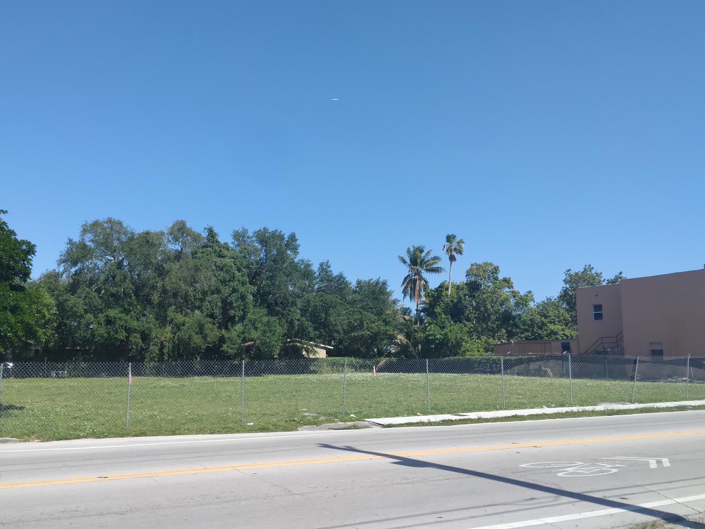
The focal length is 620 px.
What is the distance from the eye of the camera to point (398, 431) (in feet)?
57.0

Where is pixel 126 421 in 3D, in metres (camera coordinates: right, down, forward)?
(-6.47, 4.50, 17.44)

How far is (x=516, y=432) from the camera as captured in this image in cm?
1708

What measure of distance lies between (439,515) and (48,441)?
428 inches

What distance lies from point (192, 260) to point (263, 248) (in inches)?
476

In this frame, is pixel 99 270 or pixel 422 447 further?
pixel 99 270

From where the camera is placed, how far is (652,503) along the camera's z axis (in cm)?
881

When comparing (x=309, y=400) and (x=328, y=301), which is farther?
(x=328, y=301)

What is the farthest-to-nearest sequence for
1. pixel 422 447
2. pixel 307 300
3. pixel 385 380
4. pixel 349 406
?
pixel 307 300 → pixel 385 380 → pixel 349 406 → pixel 422 447

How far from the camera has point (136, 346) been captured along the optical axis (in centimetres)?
5020

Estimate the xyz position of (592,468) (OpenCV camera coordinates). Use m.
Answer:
(4.30, 3.66, 11.41)

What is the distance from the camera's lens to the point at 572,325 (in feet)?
255

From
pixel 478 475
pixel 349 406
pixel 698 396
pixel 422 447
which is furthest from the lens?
pixel 698 396

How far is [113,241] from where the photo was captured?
5423 centimetres

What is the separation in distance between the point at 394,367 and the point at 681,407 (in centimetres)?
3183

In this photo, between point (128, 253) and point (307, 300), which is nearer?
point (128, 253)

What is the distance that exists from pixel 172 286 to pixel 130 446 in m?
41.1

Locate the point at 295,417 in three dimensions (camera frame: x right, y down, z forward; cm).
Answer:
(-186, 493, 2000)

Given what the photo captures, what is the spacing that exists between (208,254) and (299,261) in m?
11.6

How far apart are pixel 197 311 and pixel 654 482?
47888 millimetres

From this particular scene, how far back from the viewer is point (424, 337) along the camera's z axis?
216 ft

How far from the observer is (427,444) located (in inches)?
563

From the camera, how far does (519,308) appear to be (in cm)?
7767
